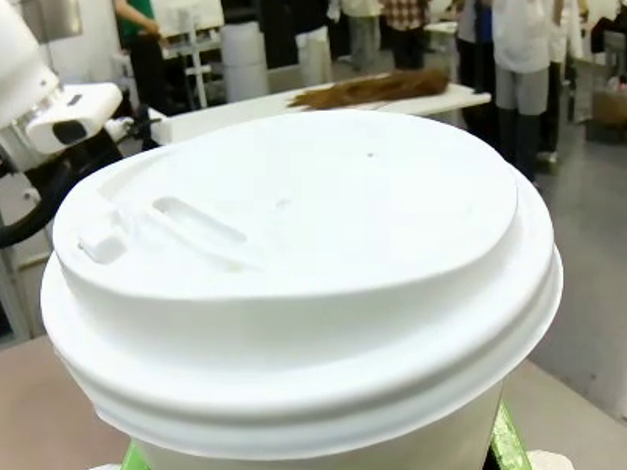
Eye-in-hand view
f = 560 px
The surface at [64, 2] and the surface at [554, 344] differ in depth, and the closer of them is the surface at [554, 344].
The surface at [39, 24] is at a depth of 5.36 m.
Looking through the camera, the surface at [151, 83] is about 4.15 m away.
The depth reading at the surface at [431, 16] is 4.94 m.
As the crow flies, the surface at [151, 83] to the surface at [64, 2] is 2.37 m.
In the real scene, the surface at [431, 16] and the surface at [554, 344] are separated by 3.78 m, point to point.
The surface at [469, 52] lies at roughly 3.47 m from the camera.
